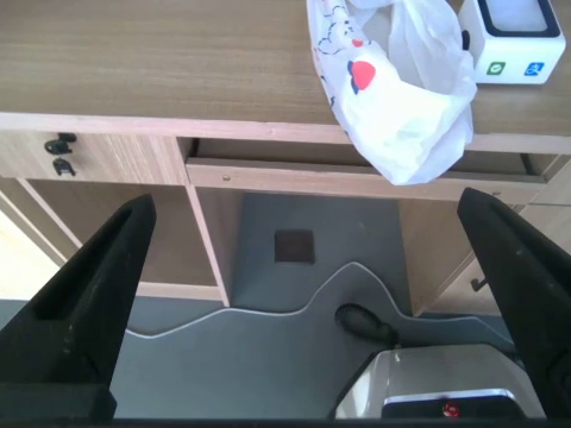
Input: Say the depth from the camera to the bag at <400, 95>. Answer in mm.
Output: Looks like 338 mm.
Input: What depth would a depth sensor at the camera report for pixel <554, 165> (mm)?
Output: Maybe 529 mm.
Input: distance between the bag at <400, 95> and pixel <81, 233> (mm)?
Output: Around 687 mm, point to point.
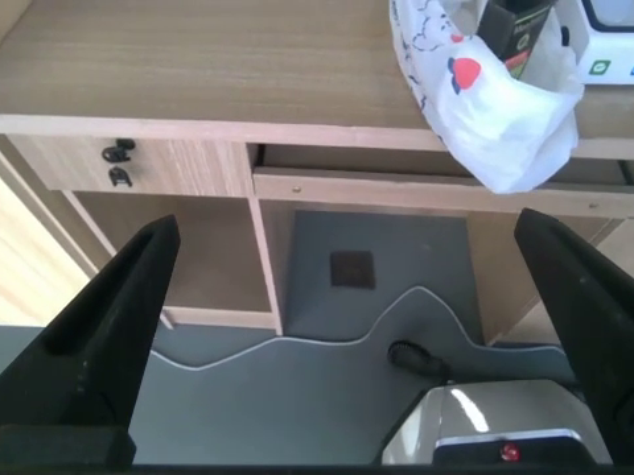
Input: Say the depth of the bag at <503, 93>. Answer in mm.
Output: Looks like 345 mm.
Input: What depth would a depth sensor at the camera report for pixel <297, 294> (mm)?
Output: Maybe 1114 mm.
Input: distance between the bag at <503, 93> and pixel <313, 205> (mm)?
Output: Around 911 mm, point to point.
